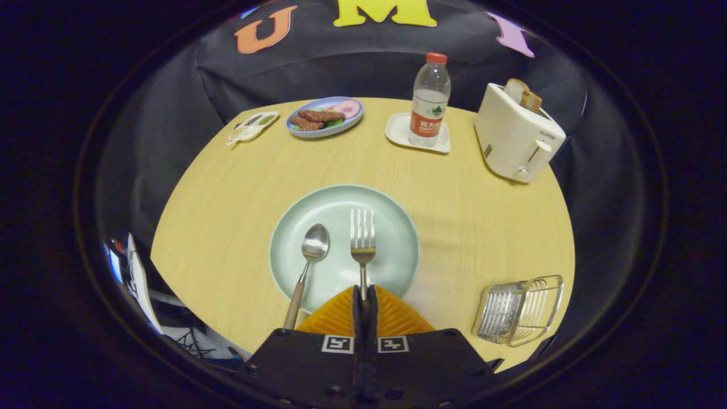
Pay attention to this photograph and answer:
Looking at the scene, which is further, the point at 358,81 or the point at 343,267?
the point at 358,81

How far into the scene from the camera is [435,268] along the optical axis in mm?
226

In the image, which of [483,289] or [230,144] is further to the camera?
[230,144]

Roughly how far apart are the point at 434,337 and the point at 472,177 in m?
0.332

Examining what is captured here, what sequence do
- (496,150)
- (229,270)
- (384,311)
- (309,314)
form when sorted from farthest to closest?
(496,150) > (229,270) > (309,314) > (384,311)

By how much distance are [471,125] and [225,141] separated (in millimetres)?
803

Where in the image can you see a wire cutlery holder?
(519, 311)

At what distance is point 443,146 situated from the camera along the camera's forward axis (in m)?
0.345

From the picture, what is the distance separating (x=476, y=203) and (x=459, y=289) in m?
0.170

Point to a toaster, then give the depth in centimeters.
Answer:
[514, 142], 21.7 centimeters

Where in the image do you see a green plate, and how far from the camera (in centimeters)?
(392, 227), 25.6 centimeters

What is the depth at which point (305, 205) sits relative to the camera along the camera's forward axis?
0.877 ft

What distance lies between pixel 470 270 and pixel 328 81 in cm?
77.1

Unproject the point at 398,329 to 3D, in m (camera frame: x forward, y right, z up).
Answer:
(0.075, 0.016, -0.074)

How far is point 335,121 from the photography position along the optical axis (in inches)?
15.65

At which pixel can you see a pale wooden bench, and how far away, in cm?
[238, 187], 32.7 cm

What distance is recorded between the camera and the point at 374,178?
31.8cm

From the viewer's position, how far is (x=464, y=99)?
480 millimetres

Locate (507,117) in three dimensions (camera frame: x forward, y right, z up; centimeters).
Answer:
(19.8, 23.2, 17.4)

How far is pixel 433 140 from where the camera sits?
334 mm

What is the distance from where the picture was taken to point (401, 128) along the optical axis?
0.389m
